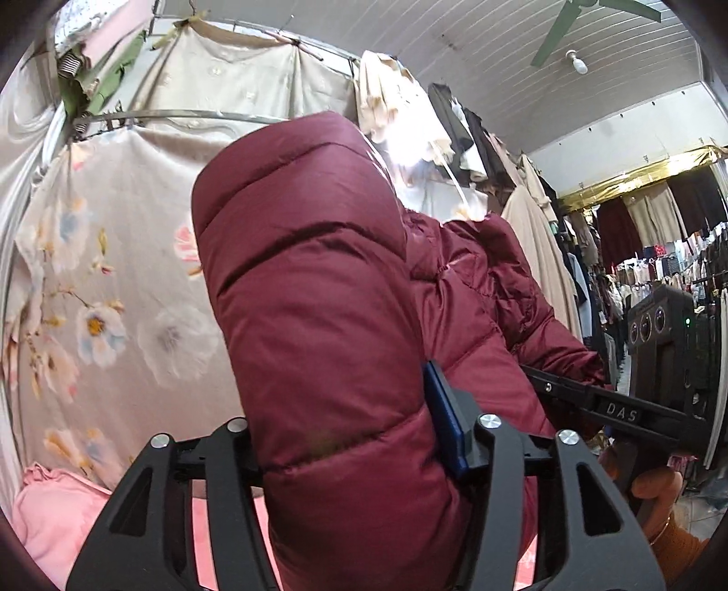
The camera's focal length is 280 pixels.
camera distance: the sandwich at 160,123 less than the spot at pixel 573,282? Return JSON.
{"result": null}
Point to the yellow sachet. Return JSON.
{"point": null}
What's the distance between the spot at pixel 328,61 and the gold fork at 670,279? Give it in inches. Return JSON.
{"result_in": null}
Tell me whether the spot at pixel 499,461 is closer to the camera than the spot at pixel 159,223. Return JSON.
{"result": true}
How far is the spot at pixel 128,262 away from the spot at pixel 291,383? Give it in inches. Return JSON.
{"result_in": 27.8}
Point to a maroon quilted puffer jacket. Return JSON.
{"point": [318, 318]}
